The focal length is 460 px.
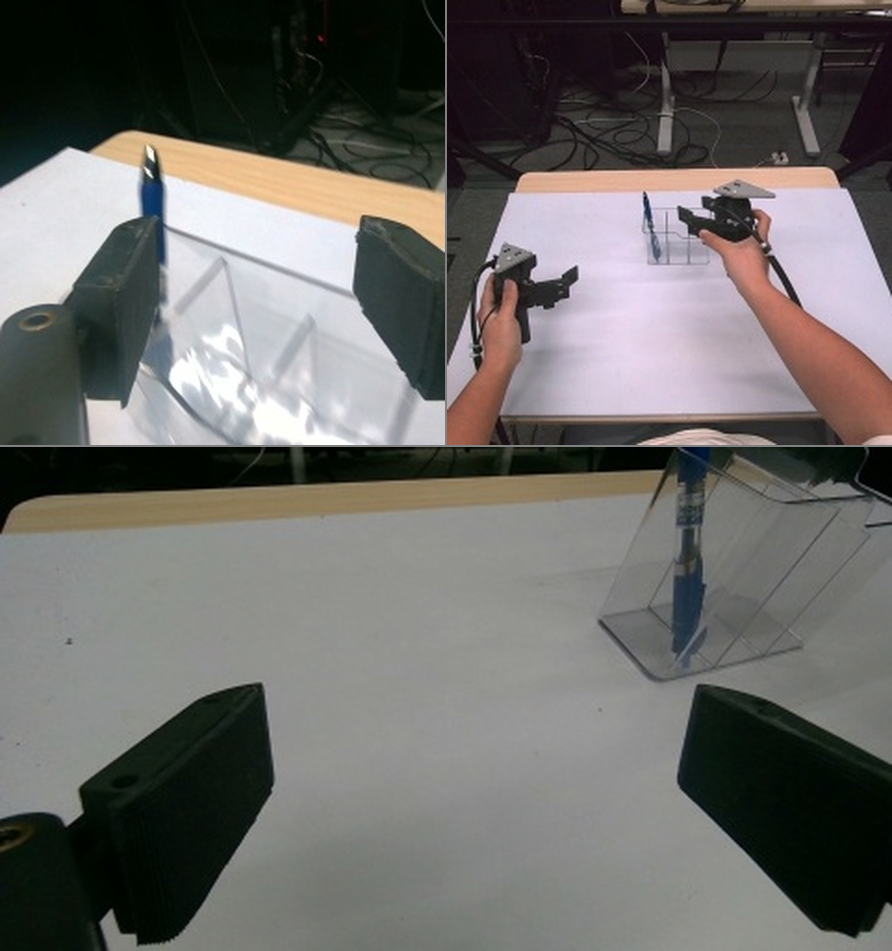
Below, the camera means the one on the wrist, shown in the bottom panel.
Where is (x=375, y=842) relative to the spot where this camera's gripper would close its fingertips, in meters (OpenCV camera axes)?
(-0.036, 0.052, 0.059)

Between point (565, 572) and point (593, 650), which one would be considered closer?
point (593, 650)

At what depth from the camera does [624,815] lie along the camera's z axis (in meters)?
0.190

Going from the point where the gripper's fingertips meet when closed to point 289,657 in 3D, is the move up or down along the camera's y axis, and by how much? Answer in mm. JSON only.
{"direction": "up", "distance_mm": 23}

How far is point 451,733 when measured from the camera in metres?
0.209

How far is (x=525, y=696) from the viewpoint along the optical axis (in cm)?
23.0

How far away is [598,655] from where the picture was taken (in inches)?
10.15

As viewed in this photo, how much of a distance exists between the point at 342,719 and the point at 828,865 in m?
0.174

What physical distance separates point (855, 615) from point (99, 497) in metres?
0.560

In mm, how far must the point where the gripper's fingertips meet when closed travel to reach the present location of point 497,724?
105

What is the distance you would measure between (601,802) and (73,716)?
225 millimetres

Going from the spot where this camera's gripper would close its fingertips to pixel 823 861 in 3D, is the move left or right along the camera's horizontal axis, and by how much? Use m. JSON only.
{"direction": "right", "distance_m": 0.051}

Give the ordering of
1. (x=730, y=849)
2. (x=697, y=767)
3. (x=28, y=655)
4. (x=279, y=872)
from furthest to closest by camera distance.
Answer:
(x=28, y=655), (x=730, y=849), (x=279, y=872), (x=697, y=767)

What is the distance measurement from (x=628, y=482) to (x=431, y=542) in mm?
292

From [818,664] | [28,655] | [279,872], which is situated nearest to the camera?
[279,872]

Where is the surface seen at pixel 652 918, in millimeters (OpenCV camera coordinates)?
(74, 79, 163)

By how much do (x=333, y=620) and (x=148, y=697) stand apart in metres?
0.096

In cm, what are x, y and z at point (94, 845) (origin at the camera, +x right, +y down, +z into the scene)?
(-4.7, 1.9, 6.0)

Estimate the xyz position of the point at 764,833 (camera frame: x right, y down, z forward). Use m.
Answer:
(0.058, 0.025, 0.083)

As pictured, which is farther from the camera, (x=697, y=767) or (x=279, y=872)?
(x=279, y=872)

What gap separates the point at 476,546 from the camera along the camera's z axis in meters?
0.322

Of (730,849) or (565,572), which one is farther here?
(565,572)

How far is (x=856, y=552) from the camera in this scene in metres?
0.218

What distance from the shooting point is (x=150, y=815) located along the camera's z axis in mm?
62

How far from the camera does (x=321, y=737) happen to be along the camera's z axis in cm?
19.9

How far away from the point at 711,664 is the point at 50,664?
0.335 metres

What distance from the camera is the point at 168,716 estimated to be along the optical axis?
19.7cm
